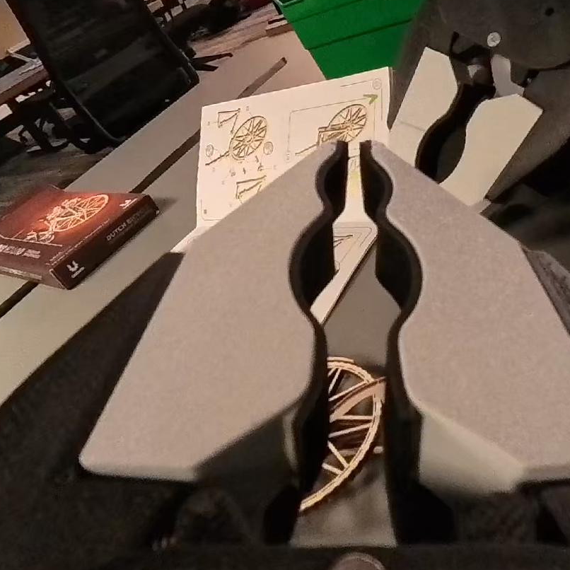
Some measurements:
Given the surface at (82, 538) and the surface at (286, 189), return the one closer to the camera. The surface at (82, 538)
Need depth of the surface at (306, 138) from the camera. About 13.6 inches
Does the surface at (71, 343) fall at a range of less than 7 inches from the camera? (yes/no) Yes
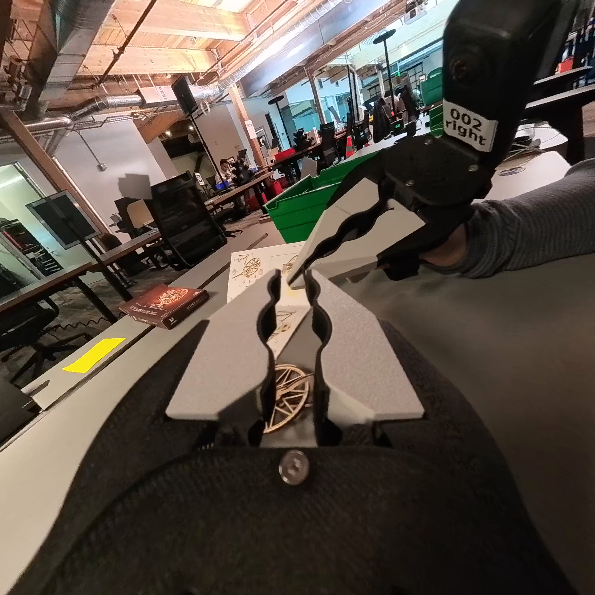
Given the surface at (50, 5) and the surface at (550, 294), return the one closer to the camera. The surface at (550, 294)
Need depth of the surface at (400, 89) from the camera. About 142.5 inches
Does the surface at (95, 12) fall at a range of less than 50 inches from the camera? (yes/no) No
